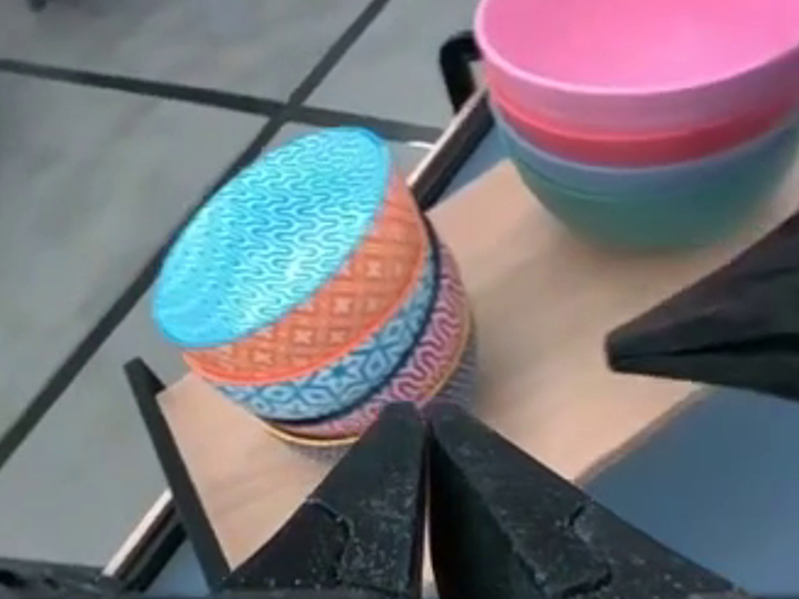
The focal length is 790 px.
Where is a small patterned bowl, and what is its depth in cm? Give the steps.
Location: (299, 253)
Edge pixels: (176, 344), (405, 185)
Apparent size = sqrt((405 - 176)^2 + (344 - 185)^2) = 279 px
Real size ≈ 11.1 cm
Distance from the camera = focal length * real size / apparent size = 790 * 11.1 / 279 = 31.4 cm
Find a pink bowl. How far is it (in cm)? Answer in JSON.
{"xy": [651, 23], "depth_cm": 39.8}
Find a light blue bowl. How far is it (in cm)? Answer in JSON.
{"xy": [739, 167], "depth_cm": 34.1}
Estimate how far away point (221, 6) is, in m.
2.836
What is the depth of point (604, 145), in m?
0.328
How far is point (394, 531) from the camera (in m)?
0.068
